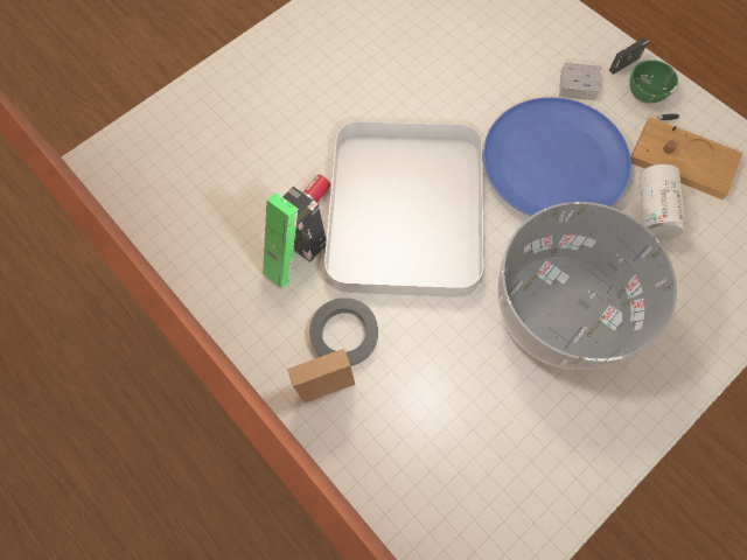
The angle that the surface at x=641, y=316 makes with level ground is 76 degrees.
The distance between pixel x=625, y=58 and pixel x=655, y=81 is 77 mm.
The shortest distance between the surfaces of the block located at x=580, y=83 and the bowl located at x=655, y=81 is 56 mm.
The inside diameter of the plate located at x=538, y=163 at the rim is 263 mm.
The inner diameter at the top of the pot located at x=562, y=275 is 249 mm.
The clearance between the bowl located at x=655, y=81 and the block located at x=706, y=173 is 33 mm.
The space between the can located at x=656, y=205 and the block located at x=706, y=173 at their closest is 11 mm.
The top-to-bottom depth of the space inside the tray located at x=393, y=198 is 44 mm.
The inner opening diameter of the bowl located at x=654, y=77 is 81 mm.
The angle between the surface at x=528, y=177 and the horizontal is 0 degrees.
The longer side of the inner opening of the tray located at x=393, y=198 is 324 mm.
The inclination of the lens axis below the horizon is 68 degrees.
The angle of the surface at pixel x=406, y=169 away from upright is 90 degrees.
